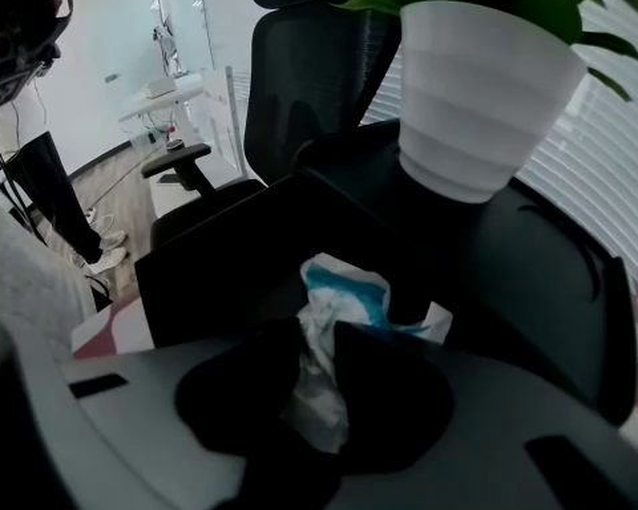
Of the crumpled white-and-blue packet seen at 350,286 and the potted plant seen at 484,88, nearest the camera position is the potted plant.
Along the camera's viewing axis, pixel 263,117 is forty-eight centimetres out.
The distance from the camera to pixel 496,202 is eleven centimetres.
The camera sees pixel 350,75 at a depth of twenty-six centimetres.
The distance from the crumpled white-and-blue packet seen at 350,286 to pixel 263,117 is fifty-seven centimetres.
